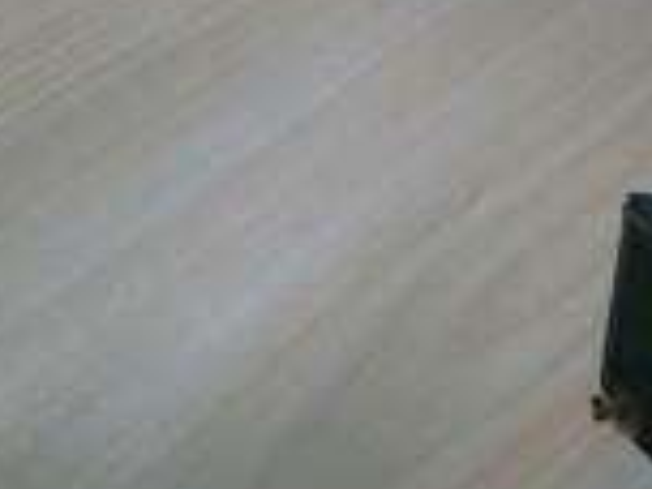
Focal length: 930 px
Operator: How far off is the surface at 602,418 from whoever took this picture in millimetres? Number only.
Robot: 141
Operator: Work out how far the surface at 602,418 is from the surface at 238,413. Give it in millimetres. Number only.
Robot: 52
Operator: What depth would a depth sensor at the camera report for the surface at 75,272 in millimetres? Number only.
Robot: 135
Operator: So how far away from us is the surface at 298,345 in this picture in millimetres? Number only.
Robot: 137
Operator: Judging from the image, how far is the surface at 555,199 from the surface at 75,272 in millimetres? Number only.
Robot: 78
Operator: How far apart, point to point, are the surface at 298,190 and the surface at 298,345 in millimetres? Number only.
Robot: 26
